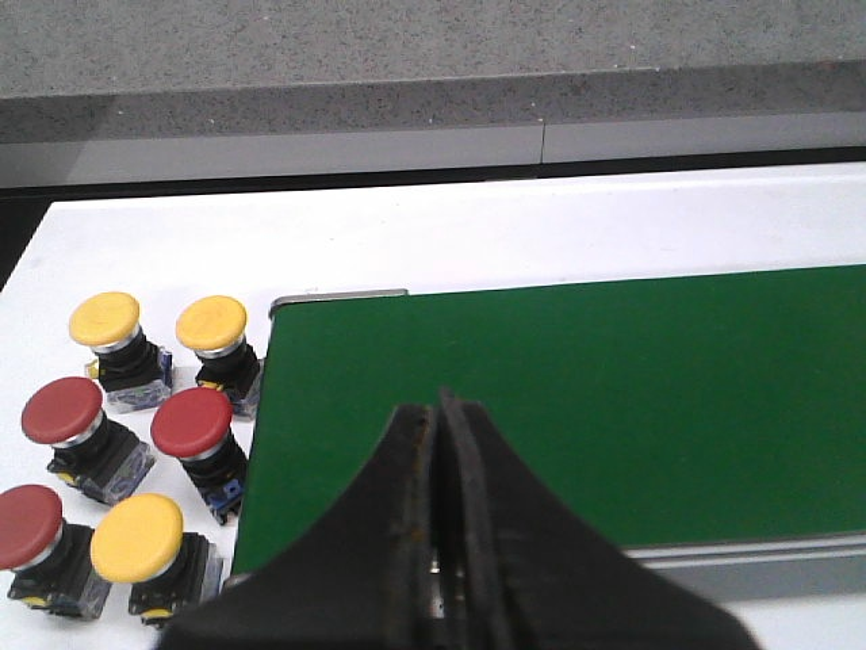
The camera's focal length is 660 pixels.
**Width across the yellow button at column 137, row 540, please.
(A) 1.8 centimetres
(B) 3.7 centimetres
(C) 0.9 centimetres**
B

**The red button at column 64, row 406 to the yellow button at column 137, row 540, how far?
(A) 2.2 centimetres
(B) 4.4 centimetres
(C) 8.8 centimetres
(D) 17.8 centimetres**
C

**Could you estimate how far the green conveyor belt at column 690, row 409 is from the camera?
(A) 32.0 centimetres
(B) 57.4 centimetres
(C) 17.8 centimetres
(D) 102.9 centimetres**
A

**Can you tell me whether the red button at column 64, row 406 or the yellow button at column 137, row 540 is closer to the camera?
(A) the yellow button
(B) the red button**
A

